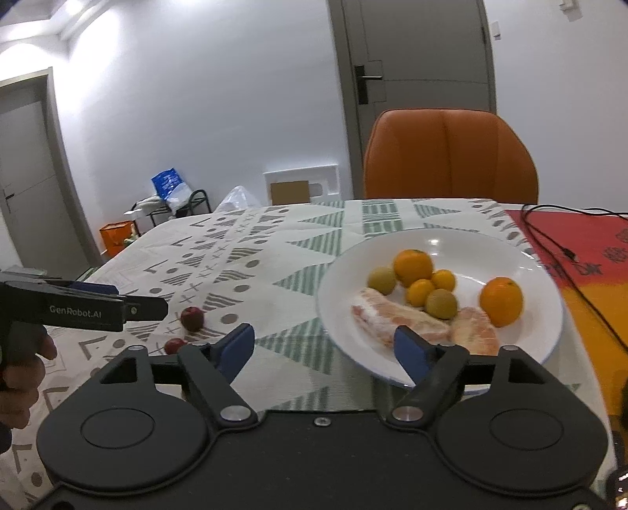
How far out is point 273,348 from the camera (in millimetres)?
234

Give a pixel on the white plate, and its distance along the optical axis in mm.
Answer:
[504,259], 244 mm

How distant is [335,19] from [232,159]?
1.084m

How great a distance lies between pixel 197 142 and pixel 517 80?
75.48 inches

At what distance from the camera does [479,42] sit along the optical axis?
111.4 cm

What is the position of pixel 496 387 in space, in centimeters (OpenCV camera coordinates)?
(4.5, 3.3, 6.0)

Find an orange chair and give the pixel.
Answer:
(451,157)

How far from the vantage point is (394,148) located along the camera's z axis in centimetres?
65.9

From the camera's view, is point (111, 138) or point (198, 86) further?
point (111, 138)

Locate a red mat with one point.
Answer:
(581, 243)

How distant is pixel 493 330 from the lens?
0.180m

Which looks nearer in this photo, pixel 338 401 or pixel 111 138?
pixel 338 401

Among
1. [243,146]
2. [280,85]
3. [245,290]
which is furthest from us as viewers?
[243,146]

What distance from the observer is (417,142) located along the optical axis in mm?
669

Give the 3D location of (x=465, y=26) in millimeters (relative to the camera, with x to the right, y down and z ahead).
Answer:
(793, -1290, 1084)

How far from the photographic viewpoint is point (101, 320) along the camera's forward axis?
12.8 centimetres

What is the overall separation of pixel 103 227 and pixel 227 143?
4.935 feet

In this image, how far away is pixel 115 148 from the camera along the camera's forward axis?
5.934ft

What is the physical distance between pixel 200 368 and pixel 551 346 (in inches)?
7.75

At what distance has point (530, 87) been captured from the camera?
0.862 m

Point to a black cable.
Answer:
[549,239]
